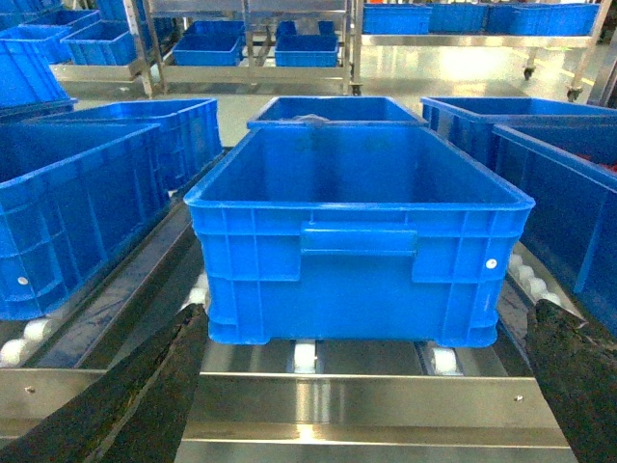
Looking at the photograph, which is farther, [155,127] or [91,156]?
[155,127]

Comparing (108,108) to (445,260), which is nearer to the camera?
(445,260)

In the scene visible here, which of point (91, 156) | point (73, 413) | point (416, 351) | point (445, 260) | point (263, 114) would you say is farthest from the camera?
point (263, 114)

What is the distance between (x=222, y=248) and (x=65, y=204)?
257 mm

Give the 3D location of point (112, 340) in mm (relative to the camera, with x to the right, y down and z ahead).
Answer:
(-225, 111, 419)

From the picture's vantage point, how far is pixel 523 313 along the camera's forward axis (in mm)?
428

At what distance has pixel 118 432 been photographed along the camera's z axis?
0.07 m

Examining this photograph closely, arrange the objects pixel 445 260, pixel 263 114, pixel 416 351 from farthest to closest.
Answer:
pixel 263 114
pixel 416 351
pixel 445 260

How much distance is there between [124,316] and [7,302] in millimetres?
124

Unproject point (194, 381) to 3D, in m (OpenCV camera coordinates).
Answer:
(-0.030, 0.035, 0.095)

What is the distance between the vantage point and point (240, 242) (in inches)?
13.90

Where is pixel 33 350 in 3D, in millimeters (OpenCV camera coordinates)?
(-315, 122, 423)

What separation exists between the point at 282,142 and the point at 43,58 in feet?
2.69

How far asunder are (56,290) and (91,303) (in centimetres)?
4.9

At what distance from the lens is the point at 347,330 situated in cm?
39.9

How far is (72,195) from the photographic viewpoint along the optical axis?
486mm

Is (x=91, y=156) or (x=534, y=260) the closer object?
(x=91, y=156)

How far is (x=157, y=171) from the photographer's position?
74.3 centimetres

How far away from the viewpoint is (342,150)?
735 mm

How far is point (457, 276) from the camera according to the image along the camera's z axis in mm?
366

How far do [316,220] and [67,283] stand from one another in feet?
1.16

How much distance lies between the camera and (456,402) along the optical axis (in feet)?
1.18

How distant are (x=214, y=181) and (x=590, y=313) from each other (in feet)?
1.57
